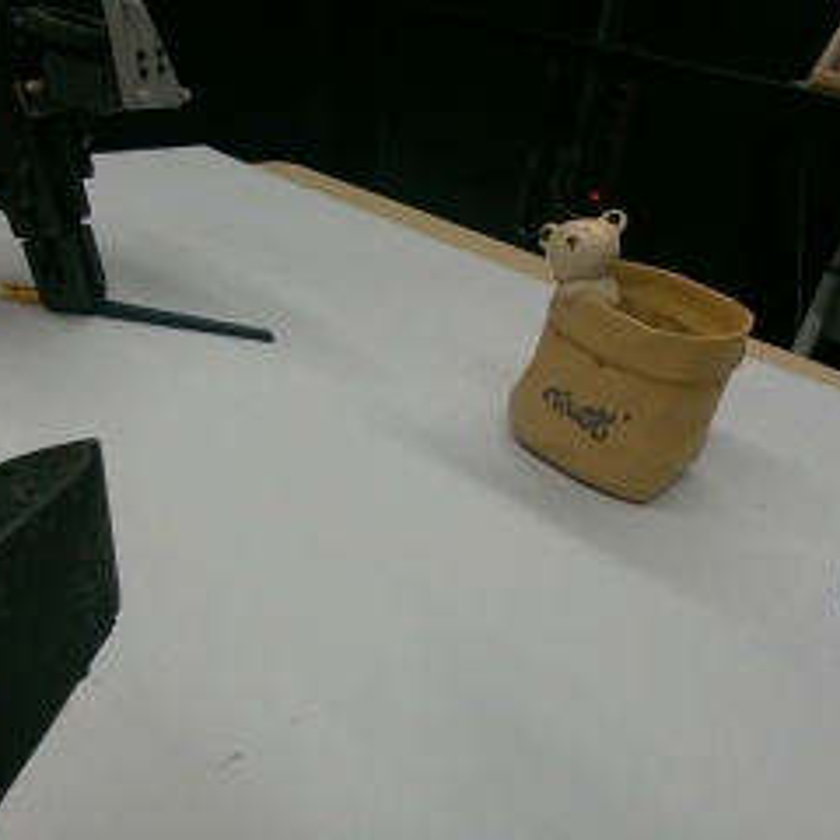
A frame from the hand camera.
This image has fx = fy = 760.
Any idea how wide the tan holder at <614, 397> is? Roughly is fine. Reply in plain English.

The breadth of the tan holder at <614, 397> is about 0.07 m.

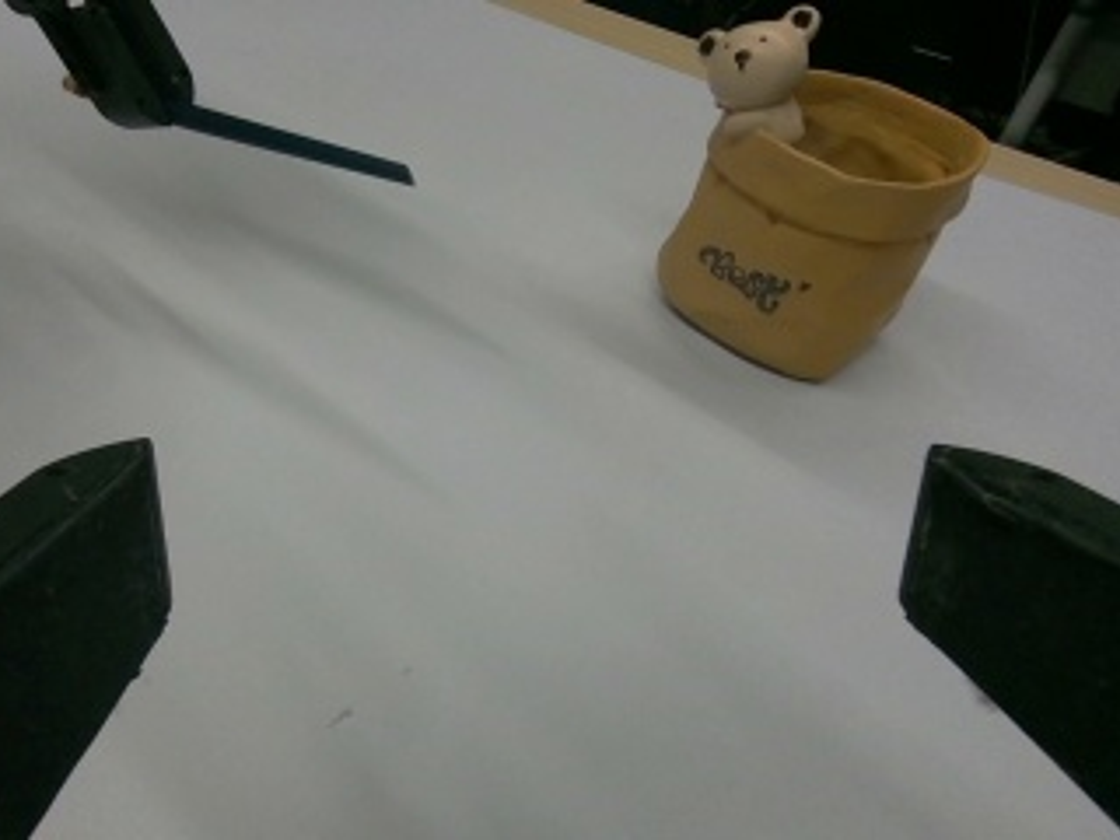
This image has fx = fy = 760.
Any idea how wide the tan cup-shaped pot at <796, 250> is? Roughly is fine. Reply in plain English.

The breadth of the tan cup-shaped pot at <796, 250> is about 0.07 m.

